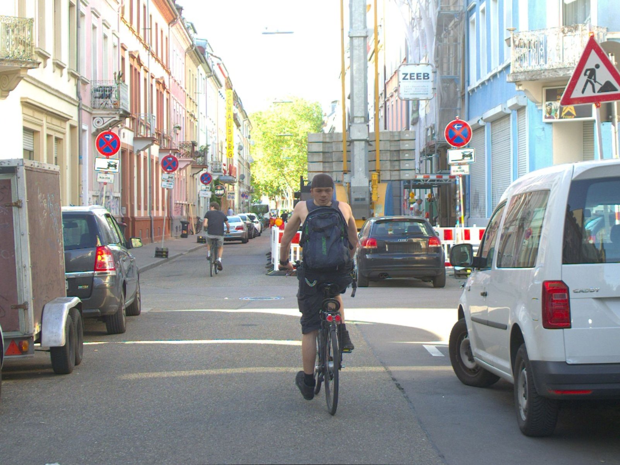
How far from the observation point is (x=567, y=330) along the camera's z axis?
27.4 ft

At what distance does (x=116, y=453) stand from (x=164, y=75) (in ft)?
176

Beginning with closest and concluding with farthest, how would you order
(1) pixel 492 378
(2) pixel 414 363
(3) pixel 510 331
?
(3) pixel 510 331 < (1) pixel 492 378 < (2) pixel 414 363

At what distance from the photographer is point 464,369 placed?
1170 cm

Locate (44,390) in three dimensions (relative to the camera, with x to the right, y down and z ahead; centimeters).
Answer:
(-227, 134, 1134)

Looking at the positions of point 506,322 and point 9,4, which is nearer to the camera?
point 506,322

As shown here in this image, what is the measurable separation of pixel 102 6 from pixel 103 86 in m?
2.56

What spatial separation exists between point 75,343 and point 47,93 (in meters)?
21.8

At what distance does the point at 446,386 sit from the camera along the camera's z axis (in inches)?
457

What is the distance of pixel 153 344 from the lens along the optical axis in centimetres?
1523

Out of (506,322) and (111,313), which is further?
(111,313)

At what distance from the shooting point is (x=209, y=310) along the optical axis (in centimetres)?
1982

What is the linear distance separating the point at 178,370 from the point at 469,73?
1182 inches

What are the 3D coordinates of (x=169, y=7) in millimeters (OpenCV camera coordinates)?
(-6757, -10745, 63626)

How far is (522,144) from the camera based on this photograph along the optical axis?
3317 cm

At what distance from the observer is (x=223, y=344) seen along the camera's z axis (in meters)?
14.9

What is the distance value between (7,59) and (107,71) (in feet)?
51.2

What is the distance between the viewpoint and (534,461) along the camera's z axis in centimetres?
812

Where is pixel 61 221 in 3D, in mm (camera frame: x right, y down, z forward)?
(-2468, -105, 13172)

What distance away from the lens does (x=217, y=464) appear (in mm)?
7939

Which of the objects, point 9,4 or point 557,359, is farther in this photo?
point 9,4

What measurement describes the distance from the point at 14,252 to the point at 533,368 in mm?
4893

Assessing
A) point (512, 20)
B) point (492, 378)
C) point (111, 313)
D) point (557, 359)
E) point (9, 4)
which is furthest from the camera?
point (512, 20)
